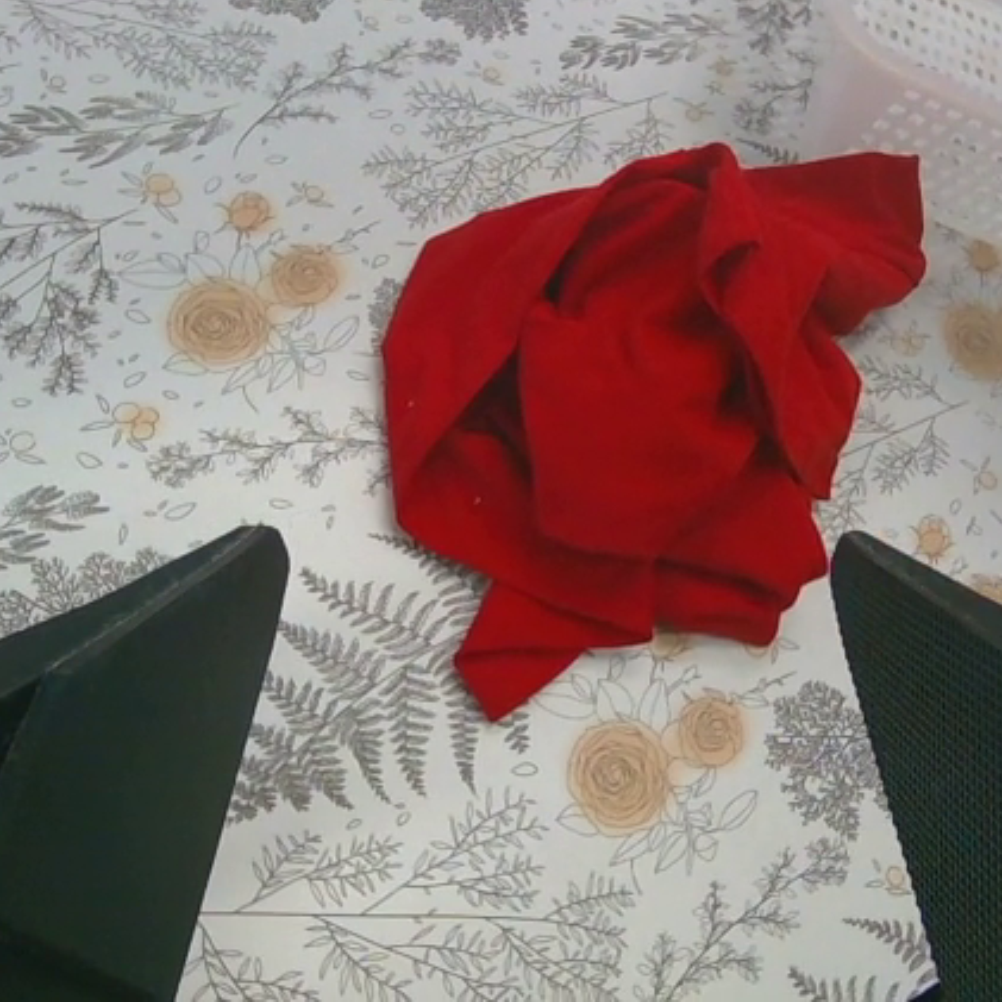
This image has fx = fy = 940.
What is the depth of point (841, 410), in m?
0.39
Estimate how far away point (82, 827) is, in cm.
8.9
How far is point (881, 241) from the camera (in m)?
0.43
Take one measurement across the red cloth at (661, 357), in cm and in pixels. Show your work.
Real size ≈ 18.6 cm
Edge pixels: (612, 179), (740, 640)
Size in pixels = √((740 - 612)² + (640 - 179)²) = 478 px
